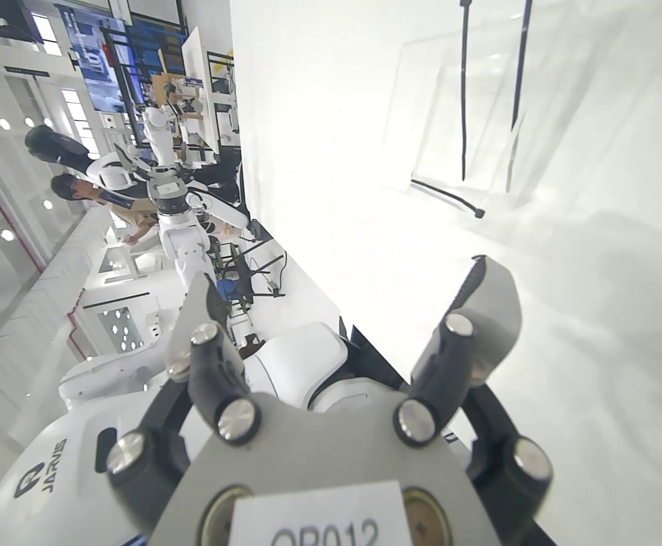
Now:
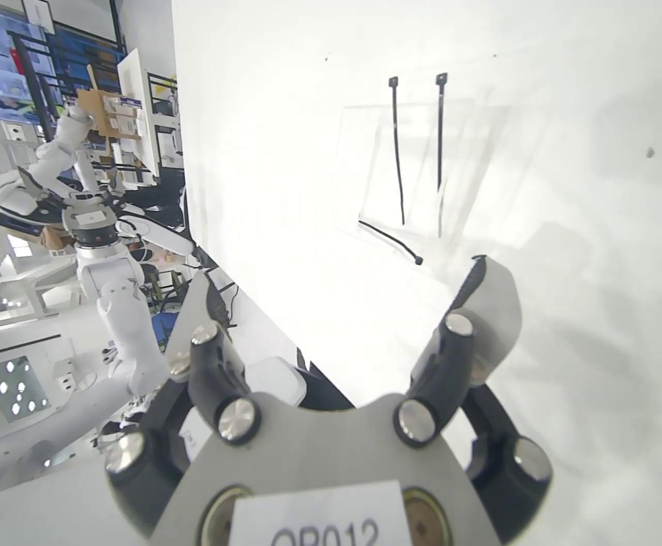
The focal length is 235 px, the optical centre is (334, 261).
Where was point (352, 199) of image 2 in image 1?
[405, 156]
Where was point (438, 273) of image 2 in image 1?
[501, 232]
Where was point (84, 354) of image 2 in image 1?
[166, 310]
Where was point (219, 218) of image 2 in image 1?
[271, 188]
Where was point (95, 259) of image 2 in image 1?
[173, 225]
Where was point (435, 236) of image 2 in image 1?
[502, 190]
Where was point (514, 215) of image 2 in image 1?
[614, 157]
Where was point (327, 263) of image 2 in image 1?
[375, 227]
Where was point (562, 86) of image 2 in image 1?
out of view
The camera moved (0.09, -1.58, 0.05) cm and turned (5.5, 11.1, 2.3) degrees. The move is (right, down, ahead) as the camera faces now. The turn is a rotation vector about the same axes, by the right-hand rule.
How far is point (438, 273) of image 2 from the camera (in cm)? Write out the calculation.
Same point in image 1: (501, 232)
Lens distortion: small
With the camera's turn undone = (501, 232) rotated by (-5.5, -11.1, -2.3) degrees = (438, 252)
Shift in y = 252 − 273 = -21 px
Pixels from centre = 252 − 261 = -9 px
Depth = (focal length × move down − pixels from centre × move ahead) / shift = (235 × (-1.58) − (-9) × 0.05) / (-21) = (-371.3 − (-0.45)) / (-21) = -370.85 / (-21) = 17.7 cm
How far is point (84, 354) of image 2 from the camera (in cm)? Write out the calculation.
Same point in image 1: (166, 310)
Lens distortion: too large to triangulate
Estimated depth ≈ 405.4 cm
